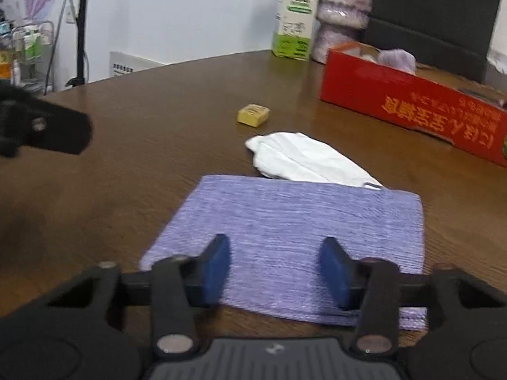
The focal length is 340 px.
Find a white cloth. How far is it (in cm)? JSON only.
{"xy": [284, 155], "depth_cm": 25.9}
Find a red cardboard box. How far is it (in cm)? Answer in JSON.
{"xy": [425, 102], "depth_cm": 39.2}
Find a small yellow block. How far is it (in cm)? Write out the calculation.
Pixel: (253, 114)
Edge pixels: (238, 111), (267, 119)
Size in pixels = √((267 - 238)² + (119 - 111)²) = 30 px
Physical size ≈ 3.0 cm
Depth = focal length × physical size / size in pixels = 340 × 3.0 / 30 = 34.0 cm
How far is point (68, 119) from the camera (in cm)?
11.3
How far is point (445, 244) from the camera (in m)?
0.214
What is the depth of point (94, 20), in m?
1.205
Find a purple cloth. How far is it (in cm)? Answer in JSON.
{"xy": [276, 223], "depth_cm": 18.6}
